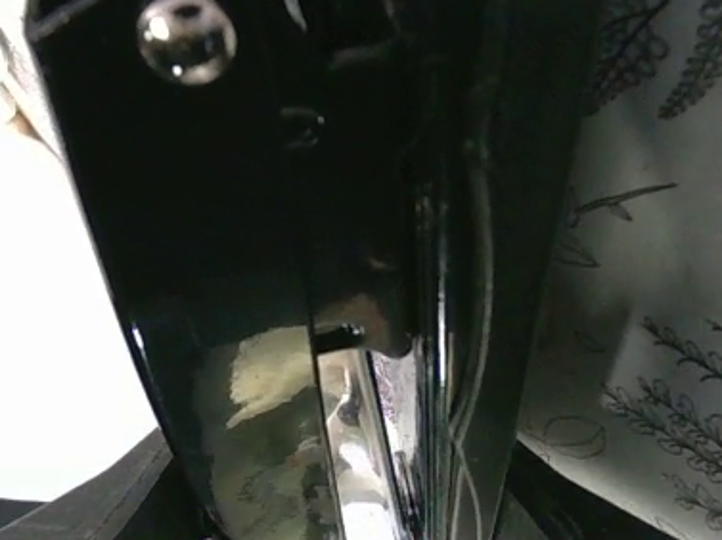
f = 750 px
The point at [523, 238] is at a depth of 64 mm.
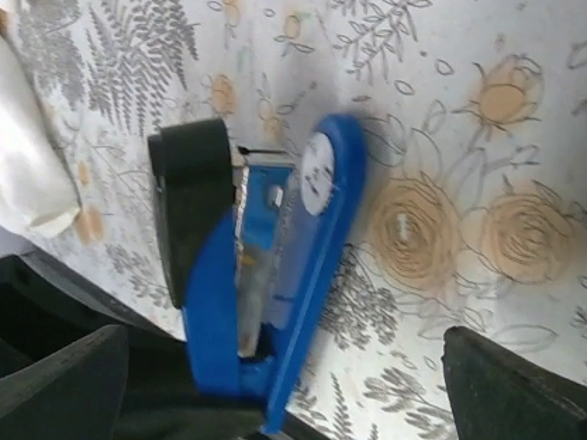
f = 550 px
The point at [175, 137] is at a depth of 168 mm.
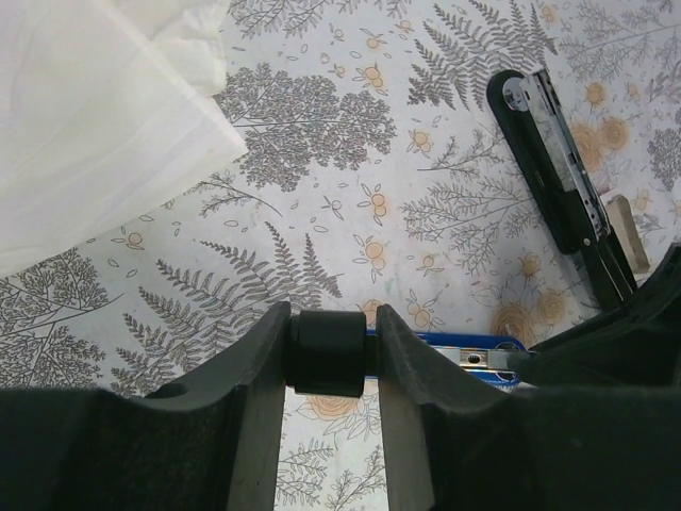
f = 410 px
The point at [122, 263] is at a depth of 250 mm.
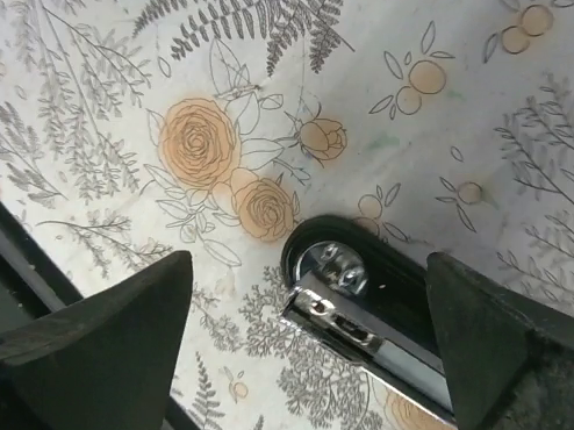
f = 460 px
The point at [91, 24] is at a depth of 207 mm.
